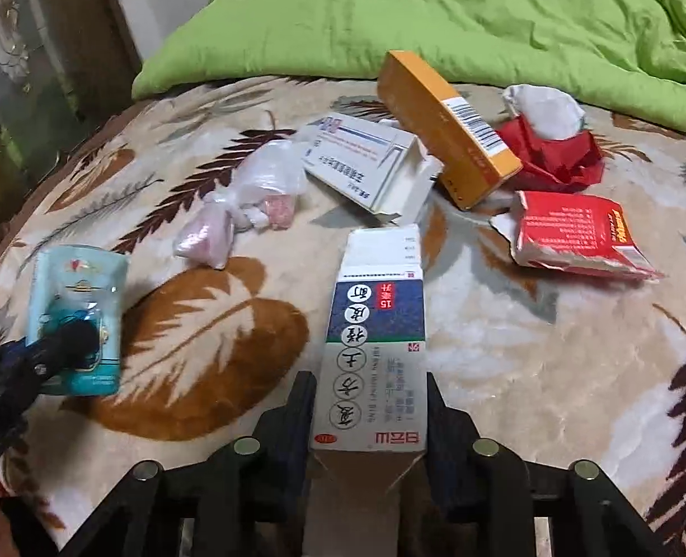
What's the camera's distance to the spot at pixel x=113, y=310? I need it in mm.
~151mm
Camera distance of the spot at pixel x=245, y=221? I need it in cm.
~21.7cm
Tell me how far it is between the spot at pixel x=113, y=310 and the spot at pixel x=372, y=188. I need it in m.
~0.158m
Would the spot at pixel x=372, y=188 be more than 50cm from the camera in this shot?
no
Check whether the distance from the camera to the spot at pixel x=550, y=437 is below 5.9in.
yes
